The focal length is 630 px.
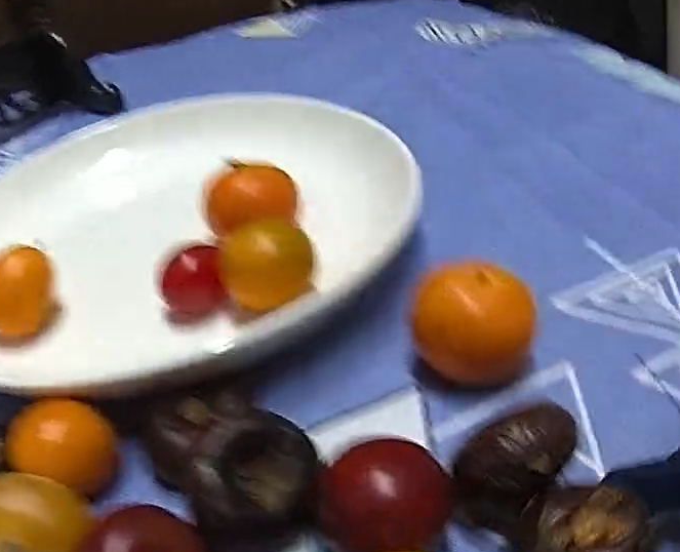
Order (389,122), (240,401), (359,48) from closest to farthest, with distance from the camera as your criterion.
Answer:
(240,401) < (389,122) < (359,48)

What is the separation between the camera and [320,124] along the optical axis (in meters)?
0.36

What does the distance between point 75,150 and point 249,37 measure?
0.35m

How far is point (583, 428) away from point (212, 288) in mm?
148

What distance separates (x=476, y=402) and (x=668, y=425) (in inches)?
2.82

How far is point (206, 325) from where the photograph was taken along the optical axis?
25.1 centimetres

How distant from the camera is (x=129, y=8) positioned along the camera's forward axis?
110.7 cm

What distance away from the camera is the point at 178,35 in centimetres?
117.0

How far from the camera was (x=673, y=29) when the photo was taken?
1.38 metres

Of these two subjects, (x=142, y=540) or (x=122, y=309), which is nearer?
(x=142, y=540)

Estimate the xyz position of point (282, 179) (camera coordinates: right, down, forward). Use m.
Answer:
(-0.025, -0.044, 0.283)

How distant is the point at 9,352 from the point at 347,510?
177 mm

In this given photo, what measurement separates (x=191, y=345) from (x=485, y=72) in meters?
0.35

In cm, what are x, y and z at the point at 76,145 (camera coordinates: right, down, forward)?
(-16.3, -8.8, 37.0)

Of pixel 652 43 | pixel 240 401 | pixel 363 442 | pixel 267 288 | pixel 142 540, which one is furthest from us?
pixel 652 43

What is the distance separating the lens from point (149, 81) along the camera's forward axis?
56.9 centimetres

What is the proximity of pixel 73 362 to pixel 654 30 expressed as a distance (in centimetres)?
170.9

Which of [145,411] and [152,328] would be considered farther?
[152,328]

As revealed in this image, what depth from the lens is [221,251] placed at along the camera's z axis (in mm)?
241

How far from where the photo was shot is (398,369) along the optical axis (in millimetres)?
233

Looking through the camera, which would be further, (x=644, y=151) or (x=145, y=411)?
(x=644, y=151)

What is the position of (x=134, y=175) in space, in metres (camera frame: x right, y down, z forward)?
(-0.123, -0.064, 0.370)

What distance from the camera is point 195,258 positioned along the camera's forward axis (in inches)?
9.68
